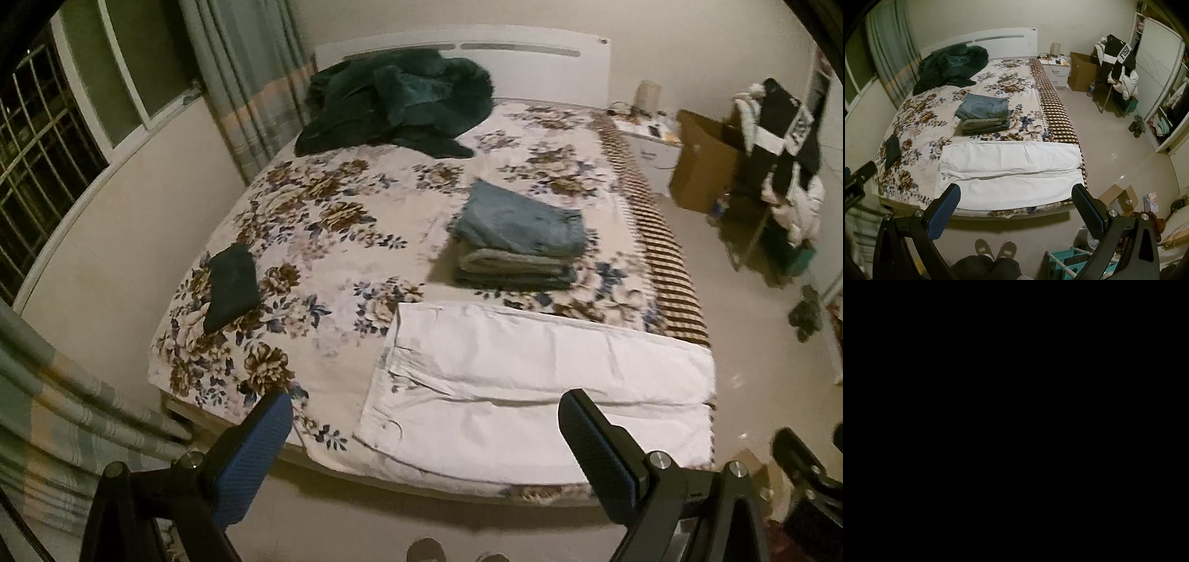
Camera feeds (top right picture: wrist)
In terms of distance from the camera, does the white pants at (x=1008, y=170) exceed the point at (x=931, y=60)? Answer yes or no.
no
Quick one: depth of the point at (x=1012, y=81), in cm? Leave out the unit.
120
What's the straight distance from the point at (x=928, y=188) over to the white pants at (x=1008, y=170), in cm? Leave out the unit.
52
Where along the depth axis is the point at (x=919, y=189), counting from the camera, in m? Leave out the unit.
0.65
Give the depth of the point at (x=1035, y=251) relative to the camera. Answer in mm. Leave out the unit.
821
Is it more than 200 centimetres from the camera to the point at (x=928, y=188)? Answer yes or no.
no
